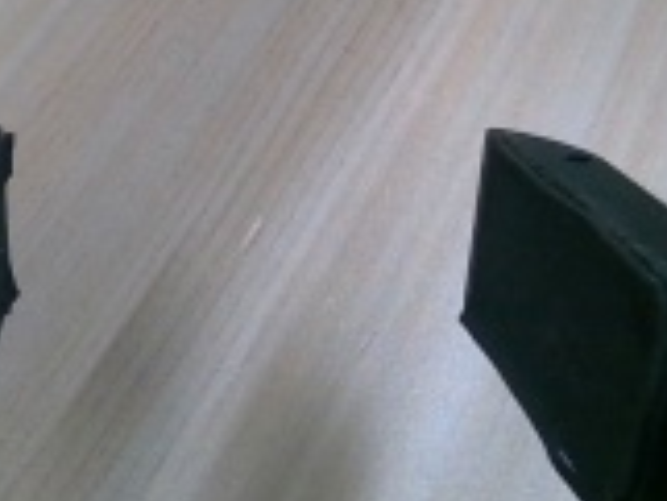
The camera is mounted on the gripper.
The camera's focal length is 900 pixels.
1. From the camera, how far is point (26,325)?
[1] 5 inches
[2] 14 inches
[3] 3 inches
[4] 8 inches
[1] 5 inches
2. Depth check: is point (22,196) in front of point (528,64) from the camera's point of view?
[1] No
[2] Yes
[2] Yes
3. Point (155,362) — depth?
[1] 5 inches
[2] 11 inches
[1] 5 inches
